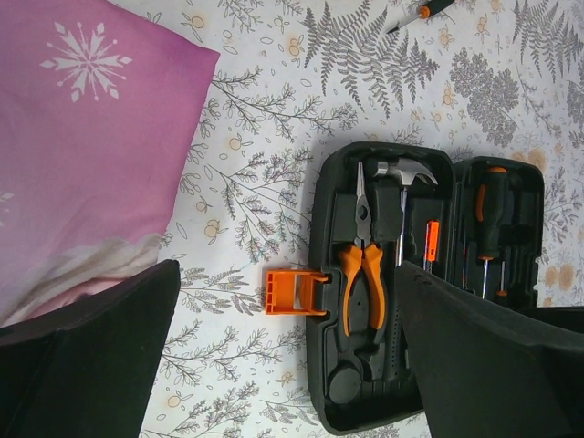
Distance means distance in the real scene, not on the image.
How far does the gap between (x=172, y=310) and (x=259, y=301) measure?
0.156 metres

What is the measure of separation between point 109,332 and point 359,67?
30.4 cm

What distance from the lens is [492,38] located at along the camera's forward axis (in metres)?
0.397

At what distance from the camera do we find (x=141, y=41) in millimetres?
202

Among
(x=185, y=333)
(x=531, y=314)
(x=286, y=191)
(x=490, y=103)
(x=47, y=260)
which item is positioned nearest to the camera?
(x=47, y=260)

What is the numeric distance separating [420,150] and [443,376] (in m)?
0.250

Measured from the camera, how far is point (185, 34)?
0.251m

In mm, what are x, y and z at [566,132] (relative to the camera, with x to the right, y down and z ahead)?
(372, -125, 479)

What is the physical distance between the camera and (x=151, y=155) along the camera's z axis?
0.215 meters

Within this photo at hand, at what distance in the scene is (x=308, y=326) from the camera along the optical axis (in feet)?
0.977

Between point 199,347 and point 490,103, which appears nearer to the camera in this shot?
point 199,347

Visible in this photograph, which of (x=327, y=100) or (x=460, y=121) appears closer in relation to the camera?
(x=327, y=100)

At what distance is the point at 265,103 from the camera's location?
0.282m

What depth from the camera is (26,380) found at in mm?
64

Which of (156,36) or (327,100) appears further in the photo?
(327,100)

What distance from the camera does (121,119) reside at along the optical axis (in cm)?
20.2

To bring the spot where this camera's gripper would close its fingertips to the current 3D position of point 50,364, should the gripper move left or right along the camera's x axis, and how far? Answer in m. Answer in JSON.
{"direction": "left", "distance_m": 0.045}

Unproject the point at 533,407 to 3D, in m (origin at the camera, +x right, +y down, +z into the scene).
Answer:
(0.045, 0.034, 0.066)

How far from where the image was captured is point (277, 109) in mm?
288

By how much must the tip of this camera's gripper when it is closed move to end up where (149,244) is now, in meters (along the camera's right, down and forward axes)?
(-0.091, -0.005, 0.083)

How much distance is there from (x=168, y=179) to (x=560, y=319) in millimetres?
376

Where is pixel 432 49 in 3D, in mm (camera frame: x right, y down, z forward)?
(140, -177, 357)

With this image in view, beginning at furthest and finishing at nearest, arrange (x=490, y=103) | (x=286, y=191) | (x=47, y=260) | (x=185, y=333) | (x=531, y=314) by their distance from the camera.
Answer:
(x=490, y=103), (x=531, y=314), (x=286, y=191), (x=185, y=333), (x=47, y=260)

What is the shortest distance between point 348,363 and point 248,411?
0.313 feet

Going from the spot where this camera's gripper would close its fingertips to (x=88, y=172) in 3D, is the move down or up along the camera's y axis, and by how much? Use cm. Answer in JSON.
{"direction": "up", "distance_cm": 4.8}

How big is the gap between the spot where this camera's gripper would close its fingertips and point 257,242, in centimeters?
14.2

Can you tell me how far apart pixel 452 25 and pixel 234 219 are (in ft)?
1.009
